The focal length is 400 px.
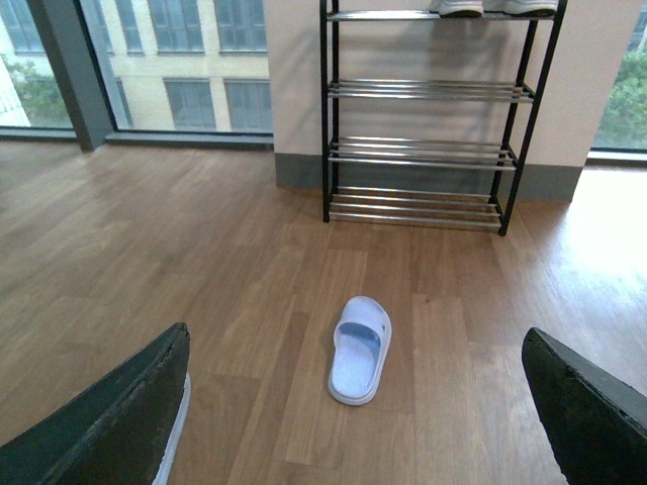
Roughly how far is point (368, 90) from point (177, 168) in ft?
2.685

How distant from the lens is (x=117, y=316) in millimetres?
839

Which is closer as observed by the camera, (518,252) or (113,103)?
(518,252)

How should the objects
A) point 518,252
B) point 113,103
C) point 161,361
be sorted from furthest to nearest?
point 113,103 → point 518,252 → point 161,361

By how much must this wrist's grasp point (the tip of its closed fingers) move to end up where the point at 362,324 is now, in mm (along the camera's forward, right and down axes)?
(639, 63, 120)

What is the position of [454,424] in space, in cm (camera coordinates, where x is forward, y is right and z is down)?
(62.4, 20.4, 27.7)

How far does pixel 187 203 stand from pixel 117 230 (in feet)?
0.735

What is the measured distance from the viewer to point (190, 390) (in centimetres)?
68.7

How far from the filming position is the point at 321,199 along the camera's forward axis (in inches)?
49.84

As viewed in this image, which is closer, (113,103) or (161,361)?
(161,361)

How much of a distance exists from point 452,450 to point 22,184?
1.599 metres

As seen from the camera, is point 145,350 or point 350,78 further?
point 350,78

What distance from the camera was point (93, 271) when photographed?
977mm

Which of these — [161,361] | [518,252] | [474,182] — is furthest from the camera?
[474,182]

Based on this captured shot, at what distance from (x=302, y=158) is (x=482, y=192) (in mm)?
588

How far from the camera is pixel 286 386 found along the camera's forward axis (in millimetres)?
690

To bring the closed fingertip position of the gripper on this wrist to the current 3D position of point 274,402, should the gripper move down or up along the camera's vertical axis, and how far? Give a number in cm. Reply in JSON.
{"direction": "down", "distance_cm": 23.5}

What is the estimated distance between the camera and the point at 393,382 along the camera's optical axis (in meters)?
0.691

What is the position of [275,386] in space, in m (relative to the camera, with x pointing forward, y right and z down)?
(0.690, -0.083, 0.240)

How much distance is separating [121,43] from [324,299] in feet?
4.800

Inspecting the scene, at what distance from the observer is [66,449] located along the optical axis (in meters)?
0.060

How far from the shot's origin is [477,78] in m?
1.054

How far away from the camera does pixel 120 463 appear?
2.83 inches

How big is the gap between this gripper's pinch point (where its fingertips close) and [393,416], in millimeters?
601

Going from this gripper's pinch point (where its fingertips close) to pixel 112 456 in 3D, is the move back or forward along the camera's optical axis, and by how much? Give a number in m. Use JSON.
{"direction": "back", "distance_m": 0.031}

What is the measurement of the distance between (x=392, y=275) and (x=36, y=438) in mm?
896

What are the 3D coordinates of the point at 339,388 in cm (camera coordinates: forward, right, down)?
(66.8, 2.6, 23.5)
